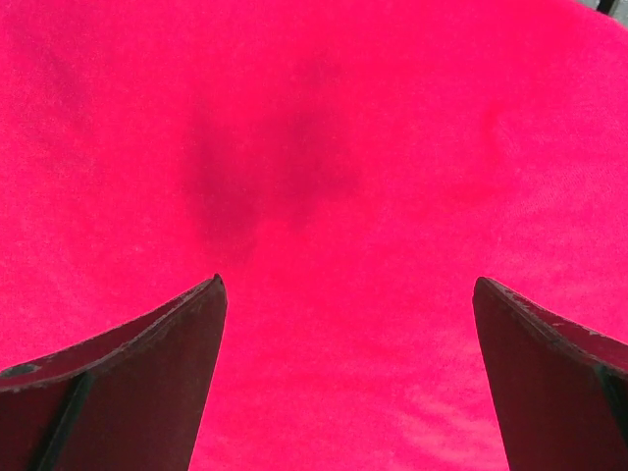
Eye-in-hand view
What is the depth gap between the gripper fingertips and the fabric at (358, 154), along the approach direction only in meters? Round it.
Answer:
~0.08 m
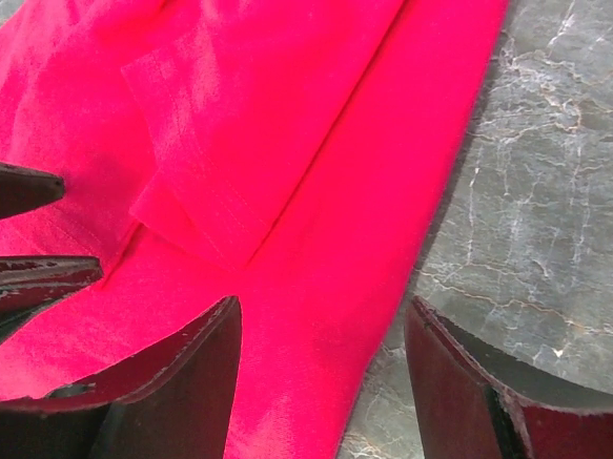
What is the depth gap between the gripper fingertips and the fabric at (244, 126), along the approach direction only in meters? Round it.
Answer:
~0.06 m
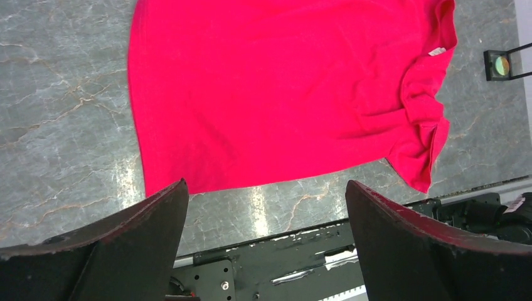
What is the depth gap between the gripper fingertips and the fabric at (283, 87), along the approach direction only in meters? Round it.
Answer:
~0.27 m
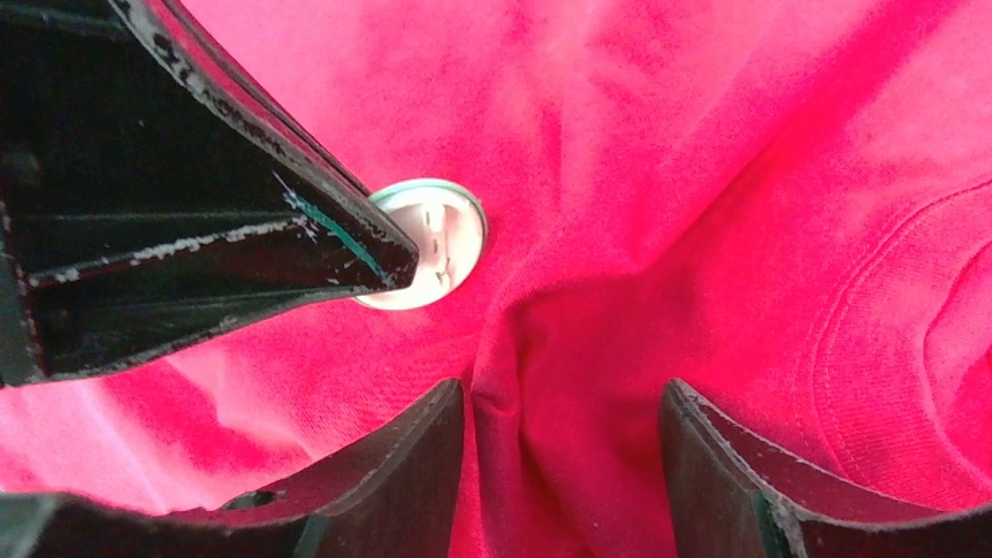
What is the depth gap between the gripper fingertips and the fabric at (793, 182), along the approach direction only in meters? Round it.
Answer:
~0.05 m
